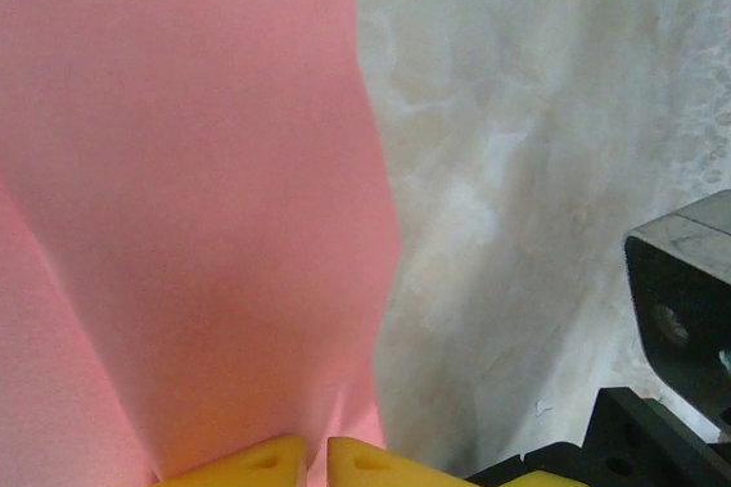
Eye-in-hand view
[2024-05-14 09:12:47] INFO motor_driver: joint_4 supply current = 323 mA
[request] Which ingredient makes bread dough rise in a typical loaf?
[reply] Yeast
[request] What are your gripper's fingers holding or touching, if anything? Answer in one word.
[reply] Paper
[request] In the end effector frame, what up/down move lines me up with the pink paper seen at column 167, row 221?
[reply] Approximately 0.048 m up.
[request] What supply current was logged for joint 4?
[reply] The logged supply current for joint 4 was 323 mA.
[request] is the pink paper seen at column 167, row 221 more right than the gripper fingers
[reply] no
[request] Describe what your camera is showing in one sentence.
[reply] A creased pink sheet of paper is at the tips of my yellow gripper fingers, over a pale, marbled surface, with a black and grey bracket-like part at the right.
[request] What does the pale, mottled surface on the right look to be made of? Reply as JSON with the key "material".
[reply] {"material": "marble or marble-look stone"}
